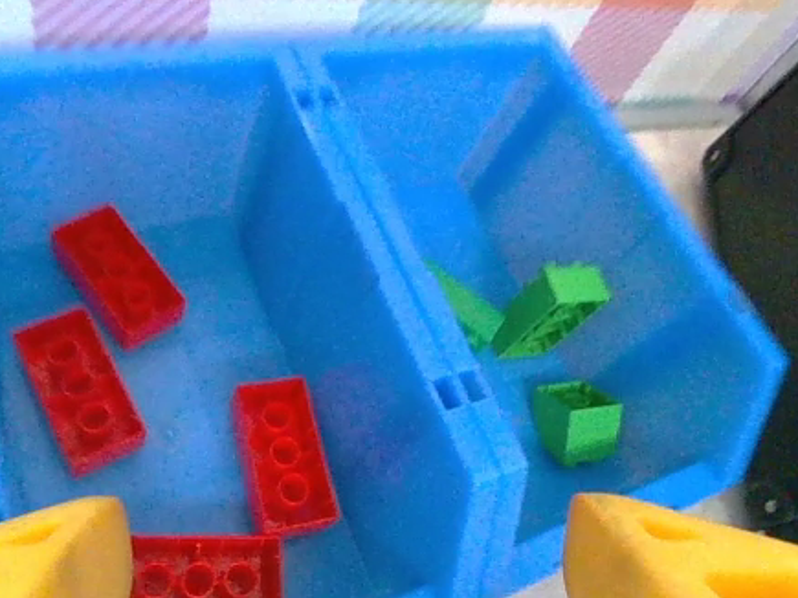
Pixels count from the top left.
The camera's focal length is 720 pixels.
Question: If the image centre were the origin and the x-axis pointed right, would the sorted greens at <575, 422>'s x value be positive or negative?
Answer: Positive.

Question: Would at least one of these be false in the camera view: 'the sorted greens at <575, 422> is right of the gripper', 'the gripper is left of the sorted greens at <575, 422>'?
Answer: No.

